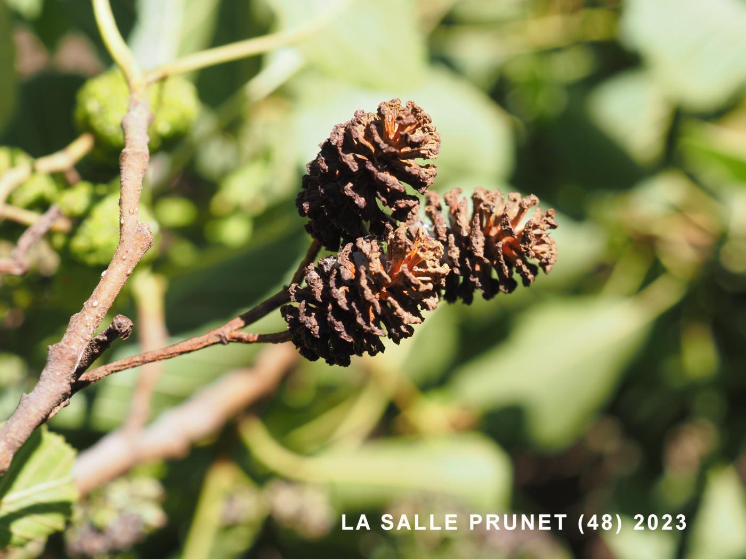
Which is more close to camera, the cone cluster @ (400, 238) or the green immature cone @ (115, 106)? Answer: the cone cluster
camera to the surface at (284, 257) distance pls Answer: around 15.8 centimetres
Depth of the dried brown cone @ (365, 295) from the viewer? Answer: around 9.3 centimetres
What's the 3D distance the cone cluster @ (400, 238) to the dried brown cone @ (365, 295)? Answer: around 0.6 centimetres
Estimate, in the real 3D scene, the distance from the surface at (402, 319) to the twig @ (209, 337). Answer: around 1.8 centimetres
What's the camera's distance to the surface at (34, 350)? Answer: around 15.3 centimetres
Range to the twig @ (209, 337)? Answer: around 9.5 centimetres
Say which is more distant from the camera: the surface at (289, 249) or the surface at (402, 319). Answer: the surface at (289, 249)
